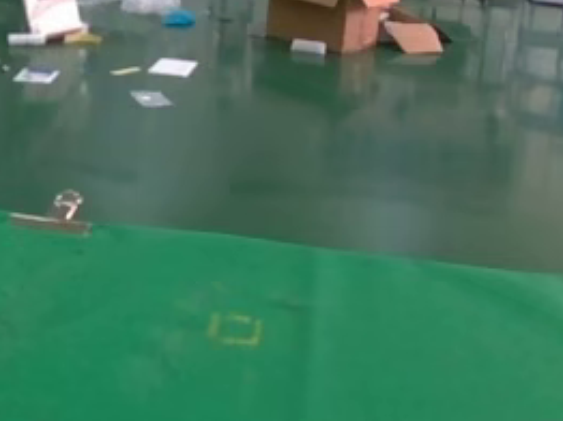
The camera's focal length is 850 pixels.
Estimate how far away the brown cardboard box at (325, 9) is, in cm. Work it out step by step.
Real span: about 57.7 cm
Opposite edges: (268, 3), (379, 16)
Span in pixels = sqrt((379 - 268)^2 + (16 - 3)^2) = 112 px
Distance = focal length * real span / span in pixels = 850 * 57.7 / 112 = 437.9 cm
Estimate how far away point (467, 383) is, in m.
0.60
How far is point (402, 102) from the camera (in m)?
4.05
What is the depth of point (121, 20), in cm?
470.5
